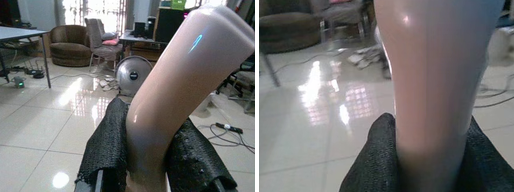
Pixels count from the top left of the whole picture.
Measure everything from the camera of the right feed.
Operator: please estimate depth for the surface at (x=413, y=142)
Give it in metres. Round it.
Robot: 0.06 m
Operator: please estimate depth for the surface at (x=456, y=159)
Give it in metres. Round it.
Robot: 0.06 m
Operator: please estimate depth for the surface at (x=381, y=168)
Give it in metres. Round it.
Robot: 0.06 m
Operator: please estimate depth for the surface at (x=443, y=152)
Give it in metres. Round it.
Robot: 0.06 m
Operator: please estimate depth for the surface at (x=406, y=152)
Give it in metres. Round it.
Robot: 0.06 m
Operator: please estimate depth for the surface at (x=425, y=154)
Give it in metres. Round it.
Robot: 0.06 m
